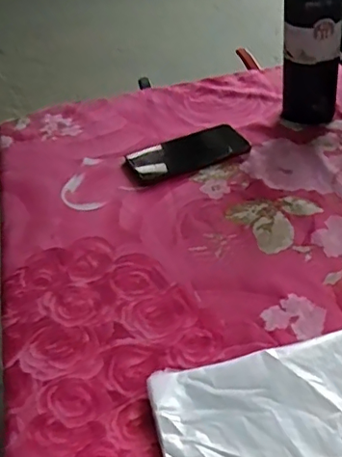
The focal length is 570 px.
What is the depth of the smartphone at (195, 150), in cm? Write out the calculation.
Edges: (130, 172), (243, 137)
Physical size across the line of sight ≈ 16.4 cm
Size in the image = √((243 - 130)² + (172 - 137)²) = 118 px
Depth = focal length × physical size / size in the image = 570 × 16.4 / 118 = 79.2 cm
